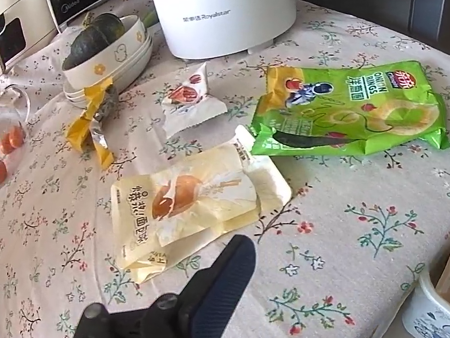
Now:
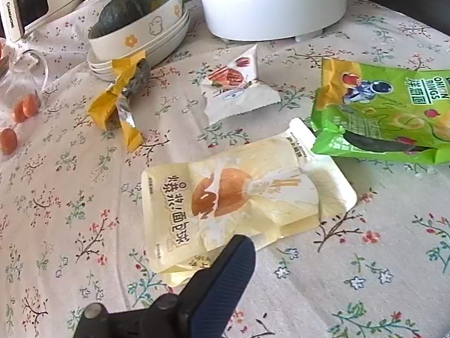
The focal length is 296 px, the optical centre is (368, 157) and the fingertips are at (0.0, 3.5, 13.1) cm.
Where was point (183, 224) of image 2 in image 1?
[144, 226]
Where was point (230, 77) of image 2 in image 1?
[186, 94]
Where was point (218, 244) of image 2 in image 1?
[170, 240]
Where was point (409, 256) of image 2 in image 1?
[341, 243]
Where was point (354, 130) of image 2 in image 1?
[286, 130]
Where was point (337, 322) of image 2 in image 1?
[274, 307]
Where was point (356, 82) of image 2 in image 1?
[298, 86]
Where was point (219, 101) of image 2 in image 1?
[174, 116]
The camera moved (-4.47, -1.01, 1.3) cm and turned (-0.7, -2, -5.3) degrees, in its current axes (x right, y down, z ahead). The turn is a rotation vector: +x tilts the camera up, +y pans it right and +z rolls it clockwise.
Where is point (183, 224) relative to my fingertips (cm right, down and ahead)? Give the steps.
In image 1: (144, 226)
Lens distortion: too large to triangulate
Depth ≈ 17.2 cm
Right of the camera ≈ -12.8 cm
Down from the camera ≈ 4.6 cm
Offset = (right, down, depth) - fingertips = (-12.8, 4.6, 17.2) - (0.0, 3.5, 13.1) = (-12.8, 1.1, 4.1) cm
Between the fingers? no
